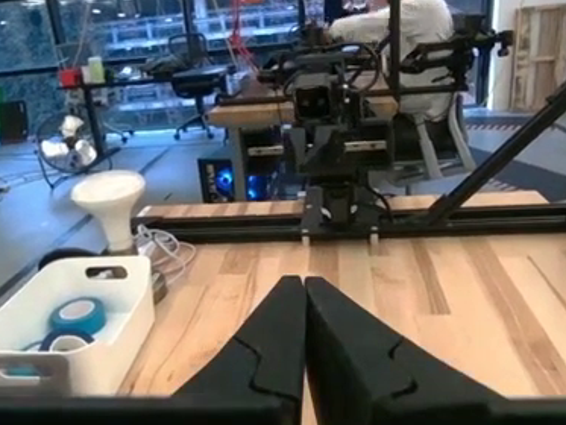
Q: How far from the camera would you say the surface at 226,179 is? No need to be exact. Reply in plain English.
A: The surface at 226,179 has a depth from the camera of 248 cm.
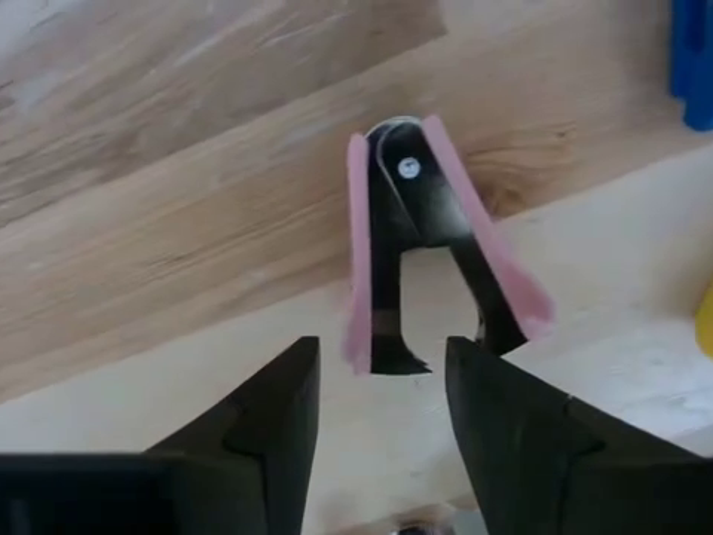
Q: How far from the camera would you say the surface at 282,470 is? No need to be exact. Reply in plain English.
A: The surface at 282,470 has a depth from the camera of 7 cm.
